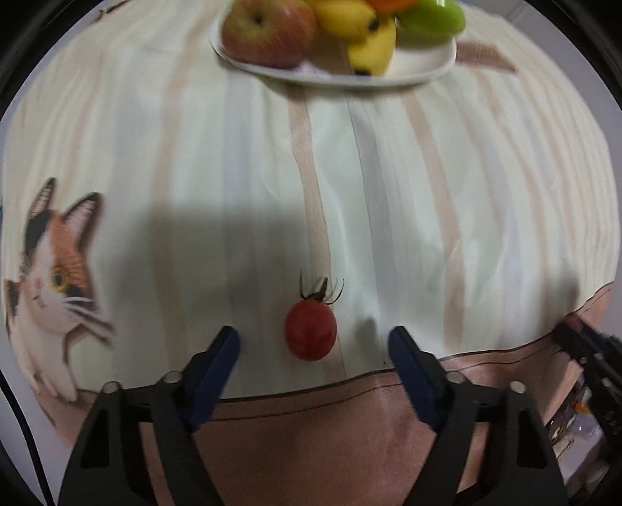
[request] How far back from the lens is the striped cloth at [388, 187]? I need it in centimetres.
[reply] Close to 12.3 cm.
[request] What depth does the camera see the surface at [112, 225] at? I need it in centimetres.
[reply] That's 9.2 cm.
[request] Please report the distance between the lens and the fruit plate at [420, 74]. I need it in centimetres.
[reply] Approximately 11.3 cm.
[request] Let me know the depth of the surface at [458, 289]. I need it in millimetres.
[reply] Around 118 mm.
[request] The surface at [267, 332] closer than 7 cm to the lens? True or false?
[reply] false
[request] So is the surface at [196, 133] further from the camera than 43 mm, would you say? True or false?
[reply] true
